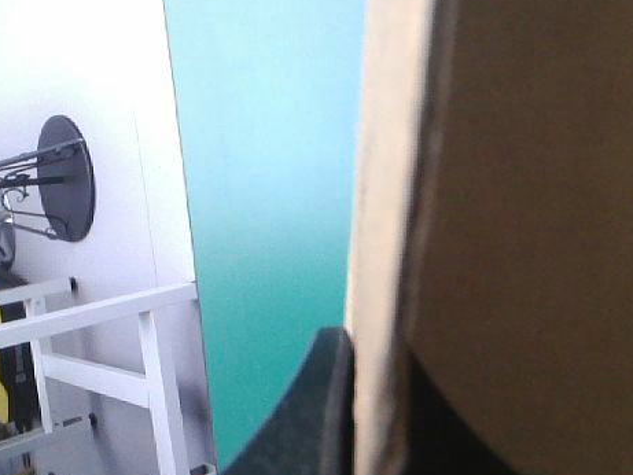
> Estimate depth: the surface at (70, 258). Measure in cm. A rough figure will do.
283 cm.
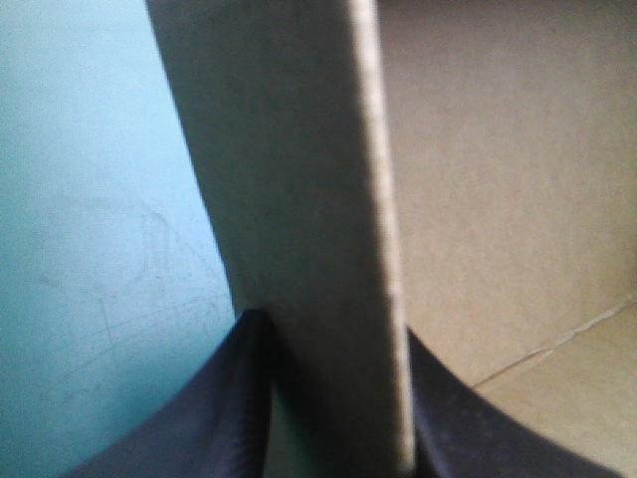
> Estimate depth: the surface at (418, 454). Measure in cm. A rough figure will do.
7 cm.
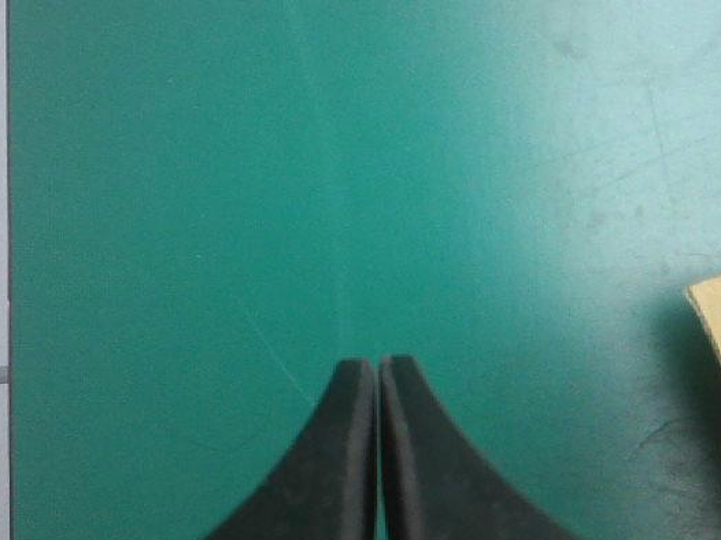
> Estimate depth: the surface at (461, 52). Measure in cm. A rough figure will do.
32 cm.
